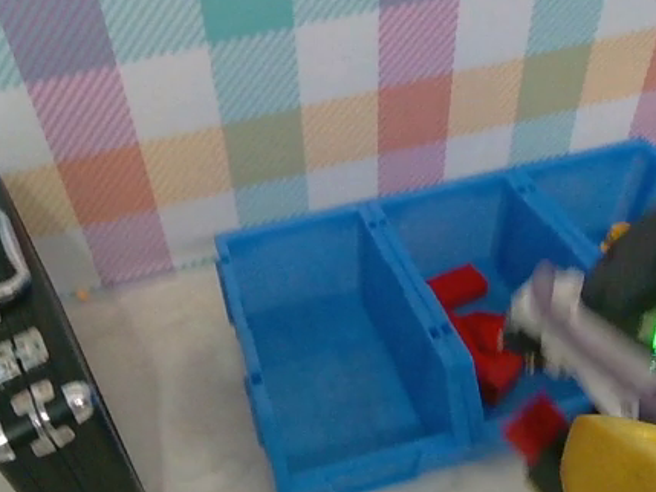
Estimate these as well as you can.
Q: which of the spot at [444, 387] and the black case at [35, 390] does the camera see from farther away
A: The spot at [444, 387] is farther.
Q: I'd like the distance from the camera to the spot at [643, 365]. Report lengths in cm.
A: Close to 23.1 cm.
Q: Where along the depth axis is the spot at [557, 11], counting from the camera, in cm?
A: Approximately 67.0 cm.
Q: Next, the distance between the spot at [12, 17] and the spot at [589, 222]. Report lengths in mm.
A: Roughly 623 mm.
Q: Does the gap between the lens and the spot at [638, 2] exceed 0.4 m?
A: yes
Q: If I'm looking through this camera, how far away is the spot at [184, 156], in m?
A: The spot at [184, 156] sits about 0.626 m away.
